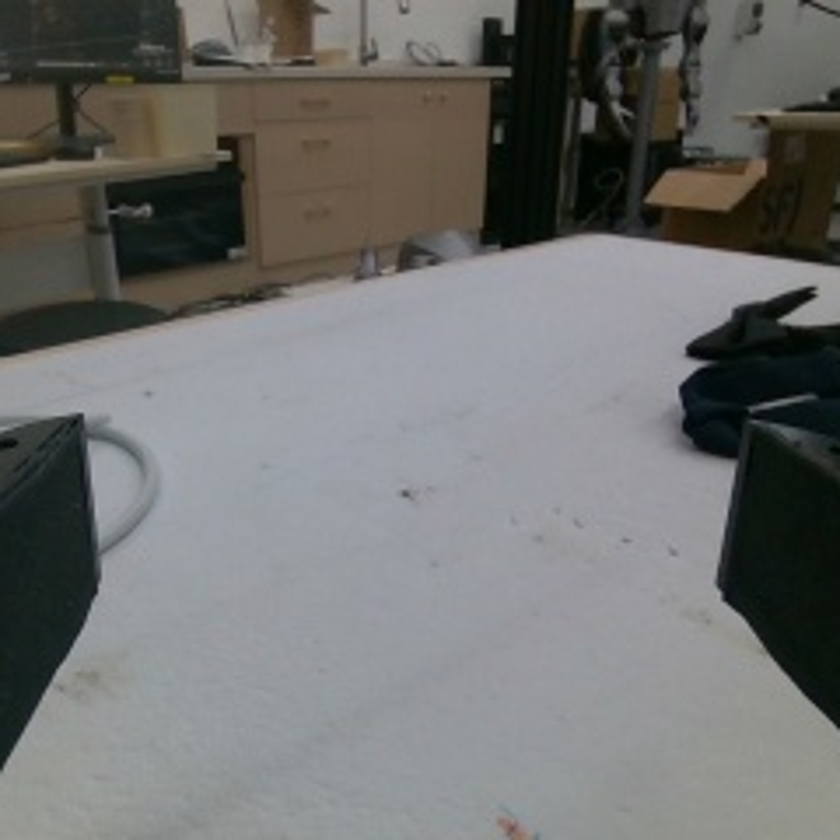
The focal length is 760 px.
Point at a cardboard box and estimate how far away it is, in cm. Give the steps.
Position in the image: (750, 204)
Opposite edges: (649, 194), (834, 194)
Size in pixels = 834 - 649 = 185 px
Physical size ~ 56.6 cm
Distance from the camera = focal length * physical size / size in pixels = 760 * 56.6 / 185 = 232.5 cm
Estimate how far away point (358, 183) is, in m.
3.29
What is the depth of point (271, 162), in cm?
300.5
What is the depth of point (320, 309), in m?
0.50
